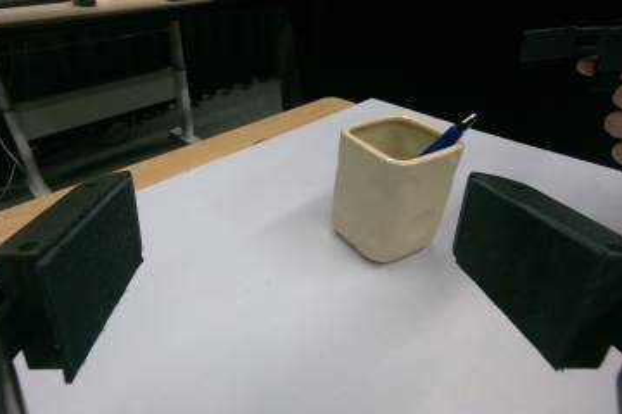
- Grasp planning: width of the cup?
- Approximately 96 millimeters.
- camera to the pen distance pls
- Approximately 306 millimeters.
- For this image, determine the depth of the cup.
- Approximately 288 millimeters.
